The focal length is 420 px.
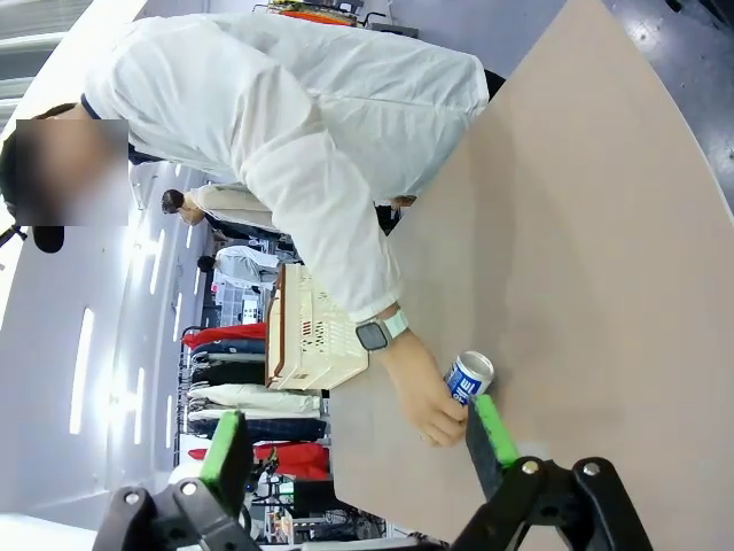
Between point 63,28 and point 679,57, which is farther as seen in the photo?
point 63,28

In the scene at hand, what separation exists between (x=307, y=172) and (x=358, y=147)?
21.1 centimetres

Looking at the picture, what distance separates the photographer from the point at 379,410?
861mm

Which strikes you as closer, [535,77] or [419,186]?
[535,77]

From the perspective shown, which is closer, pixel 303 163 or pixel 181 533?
pixel 181 533

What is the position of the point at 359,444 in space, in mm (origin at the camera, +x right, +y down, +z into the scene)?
(-17, 400, 970)

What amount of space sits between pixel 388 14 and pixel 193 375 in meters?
3.48

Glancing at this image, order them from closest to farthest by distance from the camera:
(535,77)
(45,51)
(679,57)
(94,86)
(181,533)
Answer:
1. (181,533)
2. (535,77)
3. (94,86)
4. (679,57)
5. (45,51)

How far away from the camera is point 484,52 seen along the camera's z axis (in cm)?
184.1

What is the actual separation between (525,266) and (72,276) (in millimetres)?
3667

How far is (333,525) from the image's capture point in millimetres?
3528

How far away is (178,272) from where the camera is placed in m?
5.60

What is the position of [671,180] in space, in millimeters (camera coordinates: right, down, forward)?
(249, -84, 263)

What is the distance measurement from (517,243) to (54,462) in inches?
137.58

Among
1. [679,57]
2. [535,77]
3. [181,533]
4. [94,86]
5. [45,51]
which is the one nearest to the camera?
[181,533]

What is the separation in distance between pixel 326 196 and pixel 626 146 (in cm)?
31.3

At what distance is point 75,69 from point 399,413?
2.70m

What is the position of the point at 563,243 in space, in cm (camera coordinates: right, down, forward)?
(20.4, -4.1, 39.2)

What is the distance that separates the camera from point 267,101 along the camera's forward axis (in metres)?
0.44

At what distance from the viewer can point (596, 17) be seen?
1.064 feet

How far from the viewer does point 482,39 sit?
6.115 feet

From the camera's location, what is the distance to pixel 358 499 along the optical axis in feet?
3.06

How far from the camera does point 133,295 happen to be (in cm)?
469.0
